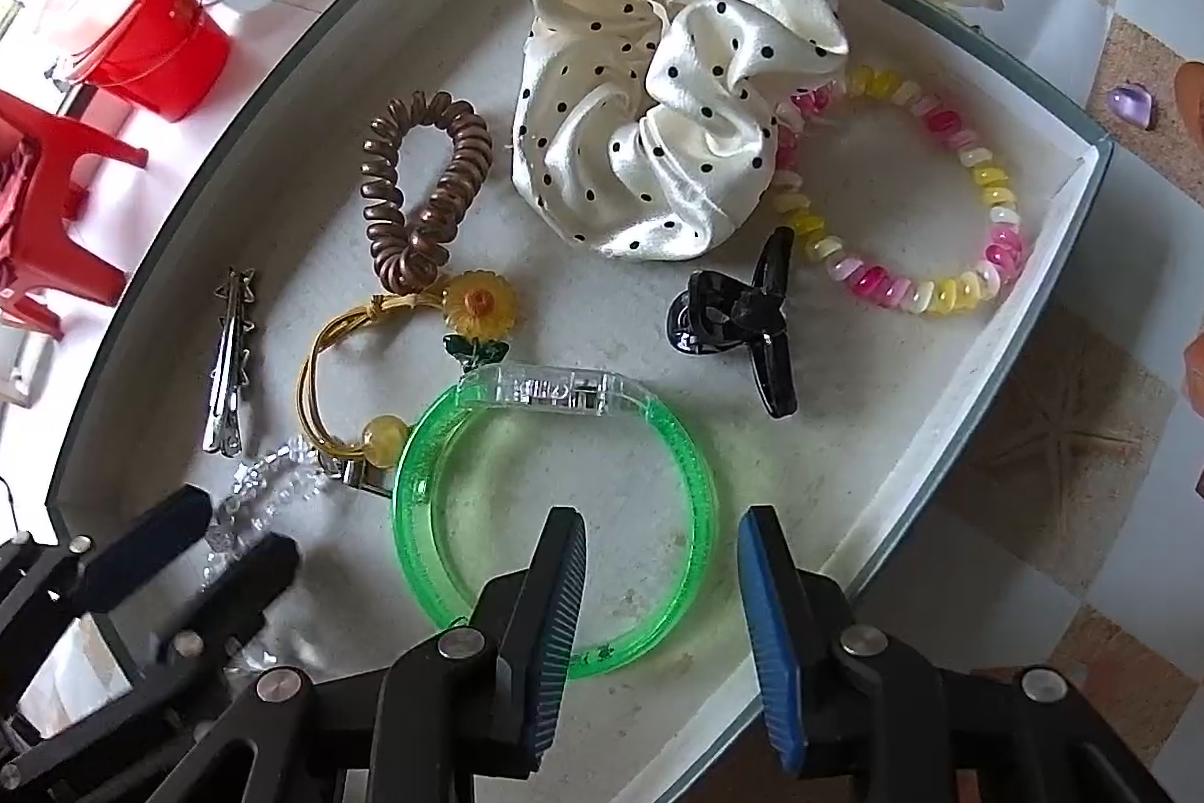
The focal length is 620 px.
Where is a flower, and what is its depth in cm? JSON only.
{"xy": [482, 301], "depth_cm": 14.9}
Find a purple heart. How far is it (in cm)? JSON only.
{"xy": [1132, 103], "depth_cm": 14.6}
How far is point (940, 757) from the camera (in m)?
0.05
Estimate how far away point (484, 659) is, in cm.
7.1
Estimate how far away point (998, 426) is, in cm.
14.0
